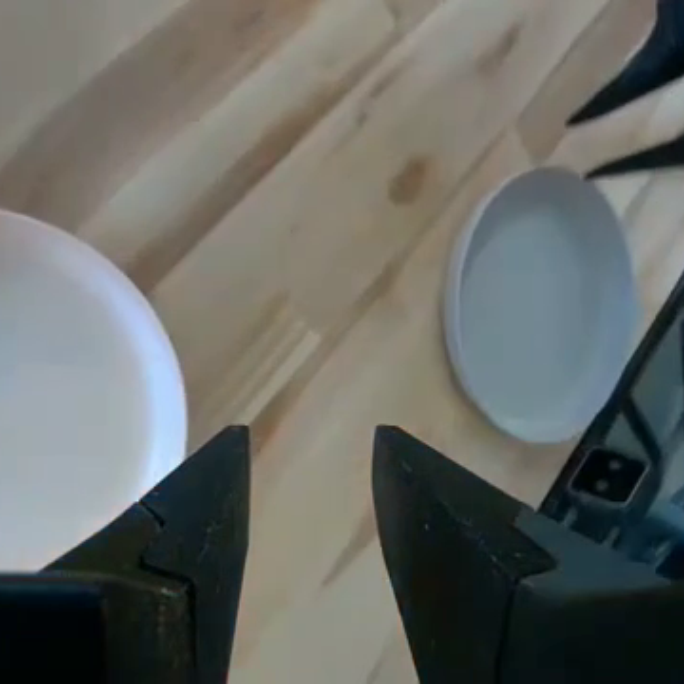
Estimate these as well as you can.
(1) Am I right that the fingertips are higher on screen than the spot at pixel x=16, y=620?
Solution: yes
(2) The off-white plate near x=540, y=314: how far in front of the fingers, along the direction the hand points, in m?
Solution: 0.322
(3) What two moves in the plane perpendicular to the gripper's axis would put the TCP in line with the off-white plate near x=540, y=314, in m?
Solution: right by 0.185, down by 0.071
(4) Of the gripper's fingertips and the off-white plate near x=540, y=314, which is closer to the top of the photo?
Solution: the off-white plate near x=540, y=314
